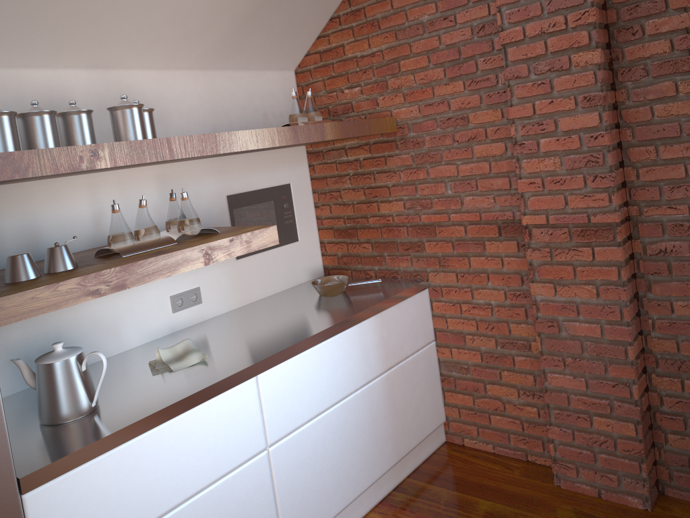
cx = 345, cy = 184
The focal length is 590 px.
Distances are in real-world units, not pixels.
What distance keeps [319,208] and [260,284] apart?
59 cm

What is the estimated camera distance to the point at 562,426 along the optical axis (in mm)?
2544

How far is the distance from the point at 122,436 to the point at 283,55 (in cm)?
210

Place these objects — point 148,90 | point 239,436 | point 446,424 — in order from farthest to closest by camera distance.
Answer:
point 446,424
point 148,90
point 239,436

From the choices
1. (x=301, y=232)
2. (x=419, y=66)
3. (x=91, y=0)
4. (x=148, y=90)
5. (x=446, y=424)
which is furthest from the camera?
(x=301, y=232)

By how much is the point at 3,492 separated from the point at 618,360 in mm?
2132

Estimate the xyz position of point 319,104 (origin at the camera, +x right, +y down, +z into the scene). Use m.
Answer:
(-0.15, -0.45, 3.34)

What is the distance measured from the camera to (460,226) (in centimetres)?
287

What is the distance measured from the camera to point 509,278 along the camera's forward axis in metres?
2.74

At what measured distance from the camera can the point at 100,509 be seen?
1688 mm

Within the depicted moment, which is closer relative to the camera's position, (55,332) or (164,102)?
(55,332)

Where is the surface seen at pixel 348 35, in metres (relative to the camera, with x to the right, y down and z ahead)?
(0.02, -0.79, 3.14)

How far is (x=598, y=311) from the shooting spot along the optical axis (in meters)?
2.36

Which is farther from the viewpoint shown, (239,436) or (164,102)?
(164,102)

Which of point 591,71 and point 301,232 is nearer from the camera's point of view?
point 591,71

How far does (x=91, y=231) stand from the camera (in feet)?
8.05

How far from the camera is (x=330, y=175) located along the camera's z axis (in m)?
3.38

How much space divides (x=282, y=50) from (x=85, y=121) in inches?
54.3

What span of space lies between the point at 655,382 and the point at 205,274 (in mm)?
2017

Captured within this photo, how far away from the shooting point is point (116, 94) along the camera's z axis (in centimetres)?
257

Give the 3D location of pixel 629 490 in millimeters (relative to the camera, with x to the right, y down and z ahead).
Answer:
(1143, 1229, 2387)

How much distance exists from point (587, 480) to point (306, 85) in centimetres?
237

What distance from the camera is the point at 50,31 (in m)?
2.22
